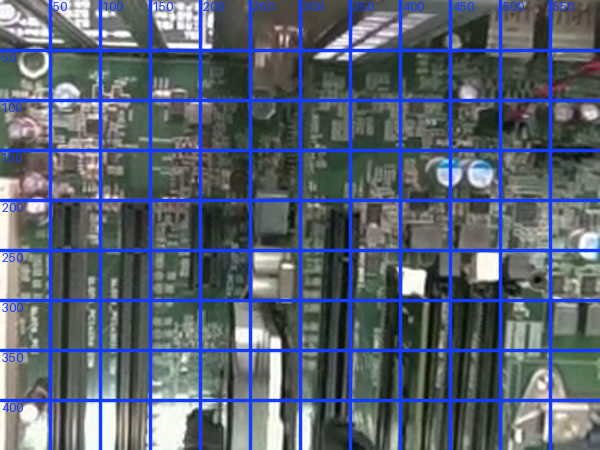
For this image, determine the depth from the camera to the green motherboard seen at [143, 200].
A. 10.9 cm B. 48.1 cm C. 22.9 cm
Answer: C
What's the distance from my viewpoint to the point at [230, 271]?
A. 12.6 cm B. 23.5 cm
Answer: B
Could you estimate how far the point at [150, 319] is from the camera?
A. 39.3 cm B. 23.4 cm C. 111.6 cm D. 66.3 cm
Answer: B
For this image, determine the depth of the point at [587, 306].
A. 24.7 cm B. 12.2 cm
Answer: A
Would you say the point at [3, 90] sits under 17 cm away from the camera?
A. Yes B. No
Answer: B
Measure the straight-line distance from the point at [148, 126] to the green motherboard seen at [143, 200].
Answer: 2.2 cm
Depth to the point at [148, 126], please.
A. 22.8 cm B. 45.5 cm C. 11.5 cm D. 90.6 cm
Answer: A
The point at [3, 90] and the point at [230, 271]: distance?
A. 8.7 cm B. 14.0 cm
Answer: A
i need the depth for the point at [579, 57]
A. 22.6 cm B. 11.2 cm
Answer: A
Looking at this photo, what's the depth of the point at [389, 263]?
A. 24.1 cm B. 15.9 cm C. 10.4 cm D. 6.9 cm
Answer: A
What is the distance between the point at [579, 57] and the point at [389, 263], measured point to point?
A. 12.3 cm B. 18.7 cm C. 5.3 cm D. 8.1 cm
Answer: D
